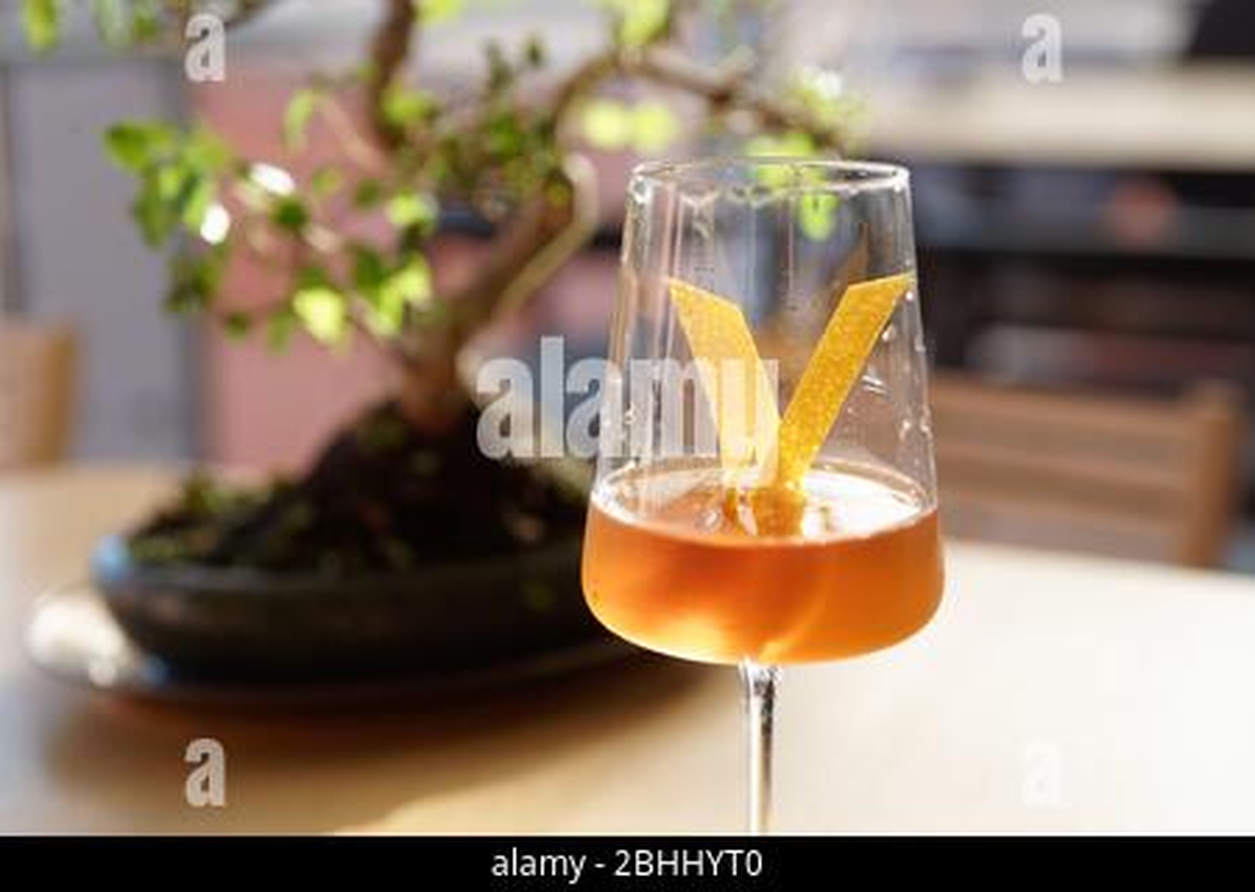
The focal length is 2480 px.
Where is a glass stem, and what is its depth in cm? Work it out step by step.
Location: (759, 740)
Edge pixels: (757, 664), (762, 834)
Span in pixels = sqrt((762 - 757)^2 + (834 - 664)^2) = 170 px
True span: about 4.4 cm
Distance = focal length * true span / span in pixels = 2480 * 4.4 / 170 = 64.2 cm
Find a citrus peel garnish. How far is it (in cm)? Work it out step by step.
Location: (757, 394)
Edge pixels: (729, 517), (852, 285)
Span in pixels = sqrt((852 - 729)^2 + (517 - 285)^2) = 263 px
True span: about 6.5 cm
Distance = focal length * true span / span in pixels = 2480 * 6.5 / 263 = 61.3 cm
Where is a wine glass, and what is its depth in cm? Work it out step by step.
Location: (762, 427)
Edge pixels: (757, 829), (773, 160)
Span in pixels = sqrt((773 - 757)^2 + (829 - 160)^2) = 669 px
True span: about 16.7 cm
Distance = focal length * true span / span in pixels = 2480 * 16.7 / 669 = 61.9 cm
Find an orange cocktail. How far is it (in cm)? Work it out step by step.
Location: (762, 570)
Edge pixels: (584, 561), (941, 570)
Span in pixels = sqrt((941 - 584)^2 + (570 - 561)^2) = 357 px
True span: about 8.9 cm
Distance = focal length * true span / span in pixels = 2480 * 8.9 / 357 = 61.8 cm
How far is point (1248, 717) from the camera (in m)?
0.783
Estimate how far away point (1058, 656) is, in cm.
83.9
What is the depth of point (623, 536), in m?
0.628
